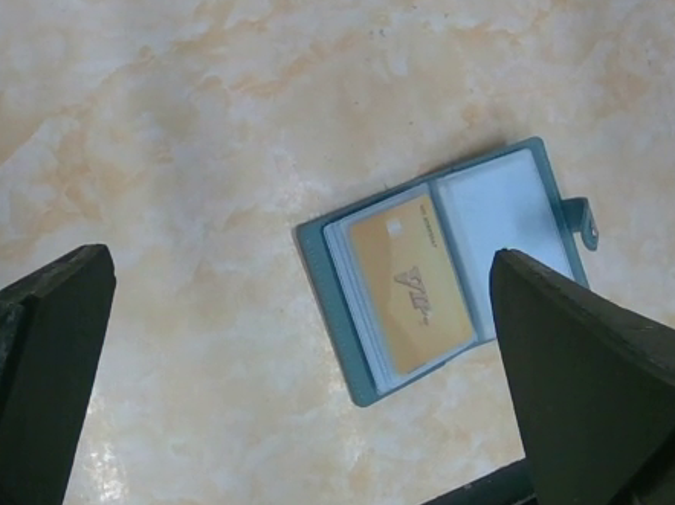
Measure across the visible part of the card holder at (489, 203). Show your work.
Actual size ~ 16.4 cm
Opposite edges: (325, 318), (590, 212)
Size in the image = sqrt((590 - 325)**2 + (318 - 212)**2) = 285 px
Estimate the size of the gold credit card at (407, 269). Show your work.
Actual size ~ 8.6 cm
Opposite edges: (387, 209), (436, 357)
Size in the image = sqrt((436 - 387)**2 + (357 - 209)**2) = 156 px
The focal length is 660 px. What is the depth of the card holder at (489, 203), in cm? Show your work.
Depth = focal length * actual size / size in the image = 660 * 16.4 / 285 = 38.0 cm
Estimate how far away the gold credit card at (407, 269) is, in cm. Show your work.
Depth = focal length * actual size / size in the image = 660 * 8.6 / 156 = 36.4 cm
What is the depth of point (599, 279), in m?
0.425
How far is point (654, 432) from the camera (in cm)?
7.9
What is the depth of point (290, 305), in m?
0.346
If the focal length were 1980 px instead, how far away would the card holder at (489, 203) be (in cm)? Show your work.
Depth = focal length * actual size / size in the image = 1980 * 16.4 / 285 = 113.9 cm
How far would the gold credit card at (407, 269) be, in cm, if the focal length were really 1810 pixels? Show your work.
Depth = focal length * actual size / size in the image = 1810 * 8.6 / 156 = 99.8 cm
